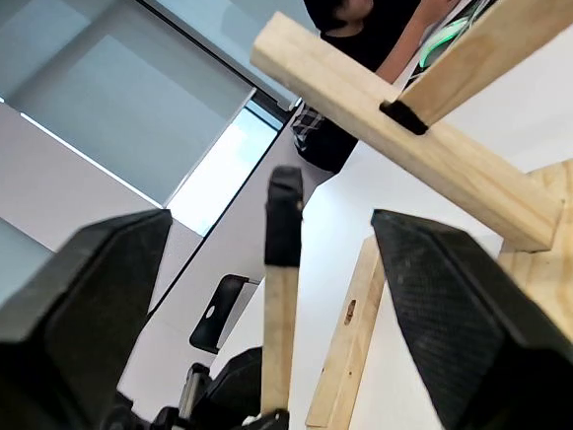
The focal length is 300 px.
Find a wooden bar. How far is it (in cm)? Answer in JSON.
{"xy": [535, 11], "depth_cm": 10.9}
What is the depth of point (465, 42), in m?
0.133
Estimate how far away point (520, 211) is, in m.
0.170
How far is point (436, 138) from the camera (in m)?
0.177
